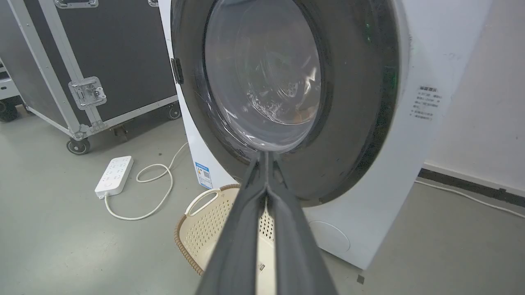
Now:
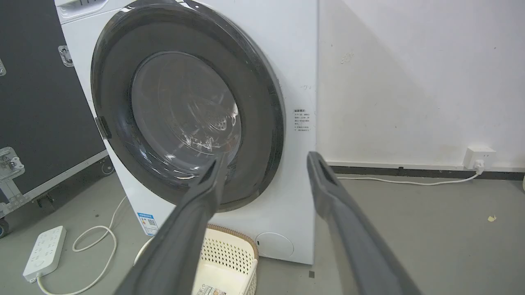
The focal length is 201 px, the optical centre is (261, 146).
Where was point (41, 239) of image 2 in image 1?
[113, 164]
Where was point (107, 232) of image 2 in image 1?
[166, 172]
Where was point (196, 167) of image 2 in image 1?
[261, 132]
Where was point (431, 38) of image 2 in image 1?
out of view
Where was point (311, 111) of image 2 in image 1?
[447, 93]
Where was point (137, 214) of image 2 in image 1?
[194, 162]
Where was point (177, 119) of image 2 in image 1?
[253, 73]
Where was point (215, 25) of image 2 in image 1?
out of view
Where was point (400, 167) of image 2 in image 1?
[501, 189]
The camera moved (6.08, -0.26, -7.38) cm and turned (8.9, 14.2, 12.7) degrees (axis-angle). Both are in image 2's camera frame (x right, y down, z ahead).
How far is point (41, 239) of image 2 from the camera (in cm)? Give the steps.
In image 1: (113, 164)
Lens distortion: too large to triangulate
Depth by eye ≈ 77.3 cm
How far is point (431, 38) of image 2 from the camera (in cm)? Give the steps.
In image 1: out of view, so can't triangulate
Depth by eye ≈ 71.0 cm
